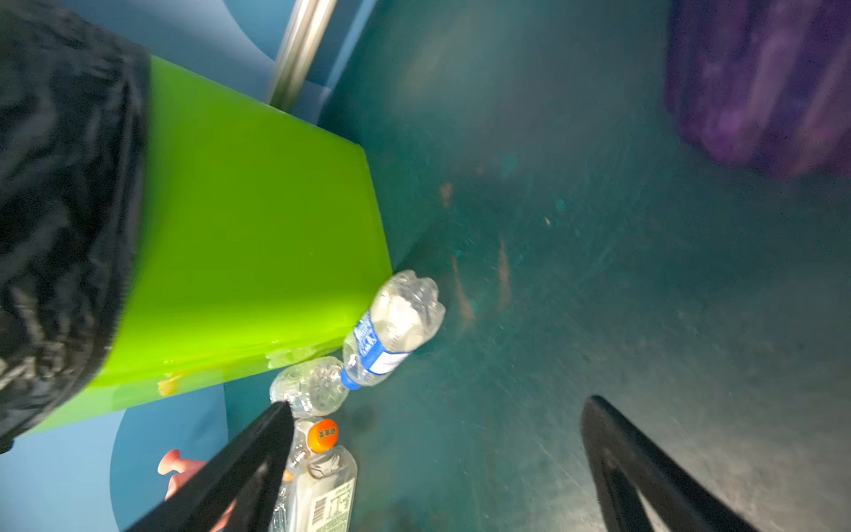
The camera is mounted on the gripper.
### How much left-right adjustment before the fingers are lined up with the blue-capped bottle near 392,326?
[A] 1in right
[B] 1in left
[B]

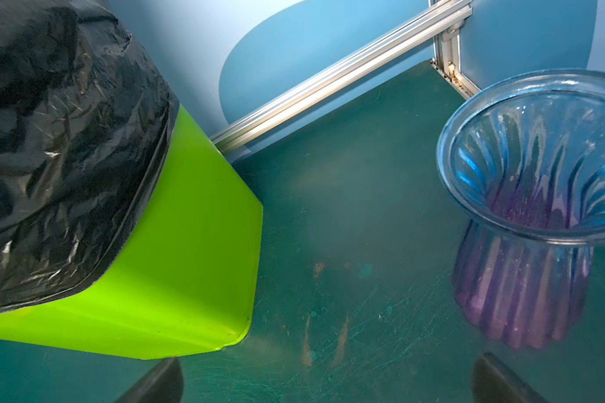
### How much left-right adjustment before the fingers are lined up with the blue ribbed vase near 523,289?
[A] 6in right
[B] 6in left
[A]

